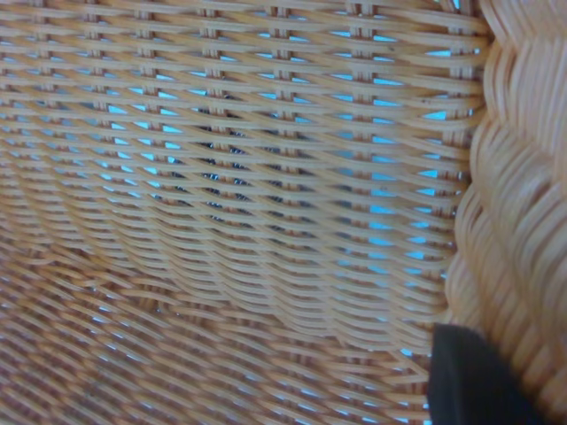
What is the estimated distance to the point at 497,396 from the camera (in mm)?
87

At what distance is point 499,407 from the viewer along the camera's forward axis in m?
0.083

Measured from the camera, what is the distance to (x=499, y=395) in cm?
8.8

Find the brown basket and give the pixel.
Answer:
[221,176]
